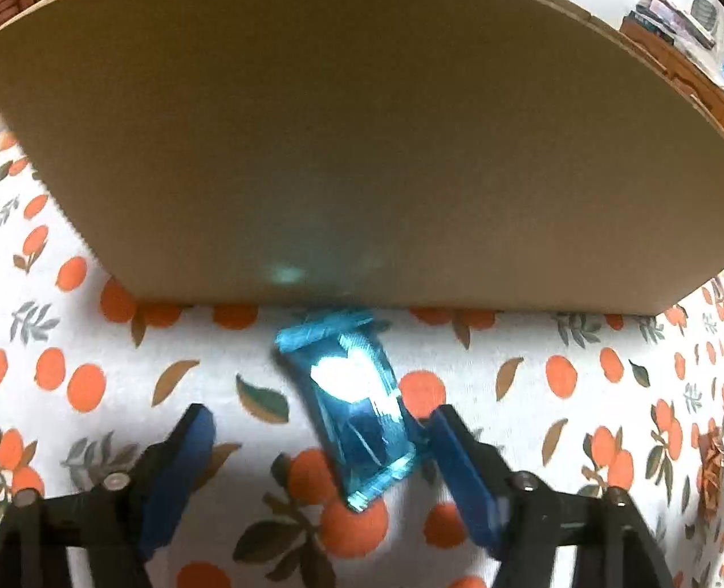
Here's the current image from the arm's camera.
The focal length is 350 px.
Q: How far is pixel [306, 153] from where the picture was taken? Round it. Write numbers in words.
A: seven centimetres
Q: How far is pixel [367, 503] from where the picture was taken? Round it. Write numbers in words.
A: eleven centimetres
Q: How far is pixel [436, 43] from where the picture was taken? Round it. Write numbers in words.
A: five centimetres
